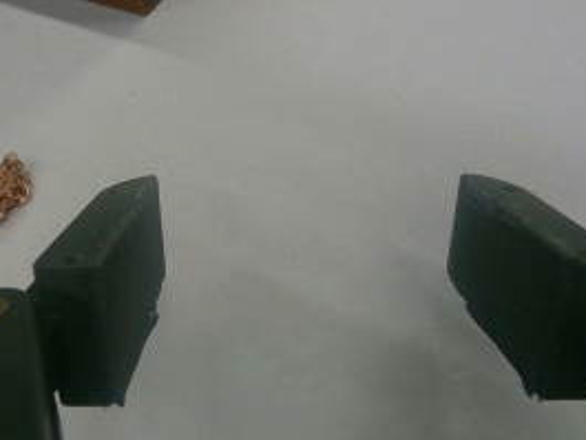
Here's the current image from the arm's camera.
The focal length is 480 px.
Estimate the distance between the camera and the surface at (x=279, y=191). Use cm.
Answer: 13.3 cm
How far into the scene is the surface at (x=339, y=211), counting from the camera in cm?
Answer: 13.0 cm
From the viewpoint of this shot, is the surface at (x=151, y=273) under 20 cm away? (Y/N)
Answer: Y
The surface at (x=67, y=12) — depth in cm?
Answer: 17.6 cm
